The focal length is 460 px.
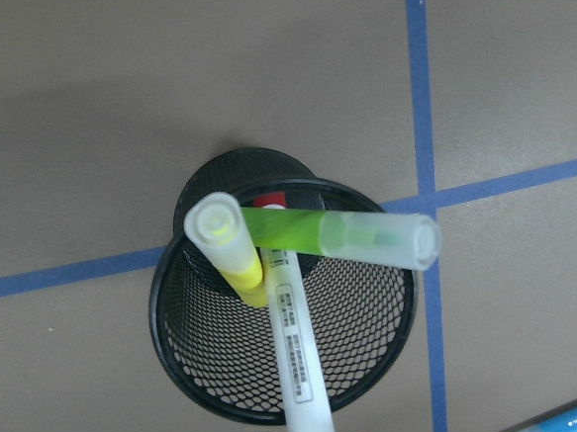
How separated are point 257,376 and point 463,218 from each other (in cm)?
15.2

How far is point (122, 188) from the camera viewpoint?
8.77 inches

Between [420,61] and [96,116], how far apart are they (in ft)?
0.527

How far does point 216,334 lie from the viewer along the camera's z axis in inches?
7.70

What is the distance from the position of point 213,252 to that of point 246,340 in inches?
3.42

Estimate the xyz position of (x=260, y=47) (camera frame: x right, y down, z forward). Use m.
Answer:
(-0.013, -0.080, 0.218)

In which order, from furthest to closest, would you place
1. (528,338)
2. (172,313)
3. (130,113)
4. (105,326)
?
(528,338)
(105,326)
(130,113)
(172,313)

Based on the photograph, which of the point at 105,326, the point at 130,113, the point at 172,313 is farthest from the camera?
the point at 105,326

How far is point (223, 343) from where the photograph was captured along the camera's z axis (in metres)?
0.193

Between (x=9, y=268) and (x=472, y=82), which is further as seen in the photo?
(x=472, y=82)

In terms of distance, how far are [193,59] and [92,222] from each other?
3.67 inches

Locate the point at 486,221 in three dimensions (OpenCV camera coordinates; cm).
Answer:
(11.4, 0.3, 26.8)

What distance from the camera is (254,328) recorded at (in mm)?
209

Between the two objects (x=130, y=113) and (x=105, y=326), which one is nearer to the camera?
(x=130, y=113)

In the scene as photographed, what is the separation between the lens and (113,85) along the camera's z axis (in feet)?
0.687

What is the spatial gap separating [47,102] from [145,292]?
104 mm

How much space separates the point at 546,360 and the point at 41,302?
310 mm

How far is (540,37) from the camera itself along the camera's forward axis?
244mm

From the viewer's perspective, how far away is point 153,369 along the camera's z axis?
0.252 m

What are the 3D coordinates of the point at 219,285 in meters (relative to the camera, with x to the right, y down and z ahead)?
(-0.033, 0.033, 0.217)

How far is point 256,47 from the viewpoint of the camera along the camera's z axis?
21.7cm

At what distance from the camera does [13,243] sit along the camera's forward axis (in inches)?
8.64

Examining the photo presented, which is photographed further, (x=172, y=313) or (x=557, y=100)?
(x=557, y=100)
